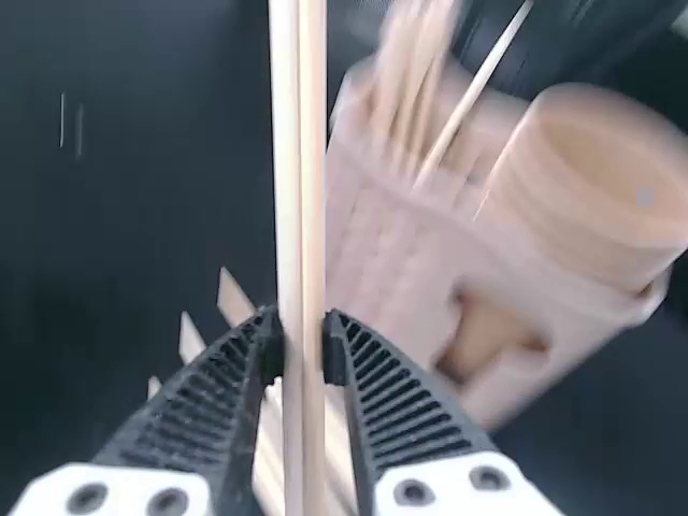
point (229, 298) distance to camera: 29.6 centimeters
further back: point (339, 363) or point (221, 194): point (221, 194)
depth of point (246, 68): 42.9 centimeters
